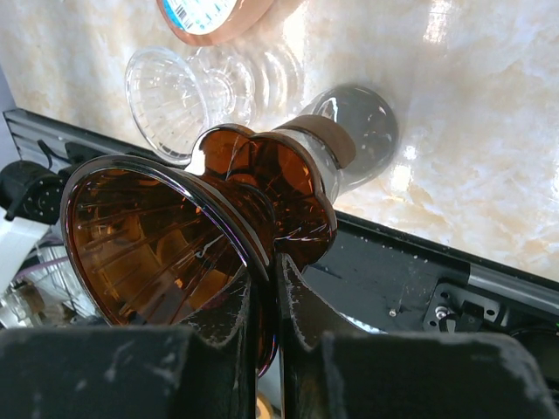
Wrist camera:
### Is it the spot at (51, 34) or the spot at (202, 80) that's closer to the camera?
spot at (202, 80)

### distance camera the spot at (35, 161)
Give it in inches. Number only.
27.4

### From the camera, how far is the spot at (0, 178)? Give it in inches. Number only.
17.6

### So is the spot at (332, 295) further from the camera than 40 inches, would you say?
no

